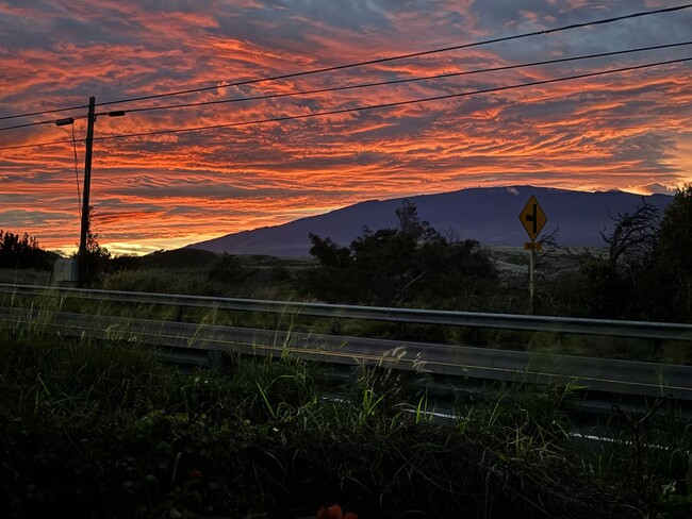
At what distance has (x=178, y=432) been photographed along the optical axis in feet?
13.7

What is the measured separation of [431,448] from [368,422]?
2.69ft

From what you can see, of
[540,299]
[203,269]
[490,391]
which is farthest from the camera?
[203,269]

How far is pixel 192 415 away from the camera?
5.77 metres

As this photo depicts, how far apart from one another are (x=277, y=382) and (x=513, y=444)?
2219 millimetres

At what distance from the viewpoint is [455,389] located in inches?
233

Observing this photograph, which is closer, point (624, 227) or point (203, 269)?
point (624, 227)

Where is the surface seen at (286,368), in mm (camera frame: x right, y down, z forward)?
(-512, 946, 6344)

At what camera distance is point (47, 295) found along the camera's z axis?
1151 cm

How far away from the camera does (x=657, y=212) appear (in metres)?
21.3

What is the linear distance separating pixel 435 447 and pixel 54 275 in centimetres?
2661

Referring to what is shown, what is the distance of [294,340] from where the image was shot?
750cm

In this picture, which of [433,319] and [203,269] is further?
[203,269]

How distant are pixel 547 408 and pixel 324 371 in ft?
7.68

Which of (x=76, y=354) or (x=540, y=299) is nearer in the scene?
(x=76, y=354)

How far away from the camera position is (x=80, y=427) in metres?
4.41

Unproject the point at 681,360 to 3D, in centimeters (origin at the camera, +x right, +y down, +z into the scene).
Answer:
(515, 154, 1121)

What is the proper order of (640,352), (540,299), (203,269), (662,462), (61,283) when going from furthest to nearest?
(203,269) → (61,283) → (540,299) → (640,352) → (662,462)

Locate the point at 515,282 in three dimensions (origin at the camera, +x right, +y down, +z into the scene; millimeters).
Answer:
(5949, 802, 25625)

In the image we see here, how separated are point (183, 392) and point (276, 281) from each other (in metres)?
26.8

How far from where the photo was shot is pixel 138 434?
407cm

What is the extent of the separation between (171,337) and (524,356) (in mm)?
4831

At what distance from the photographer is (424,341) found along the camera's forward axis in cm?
1355
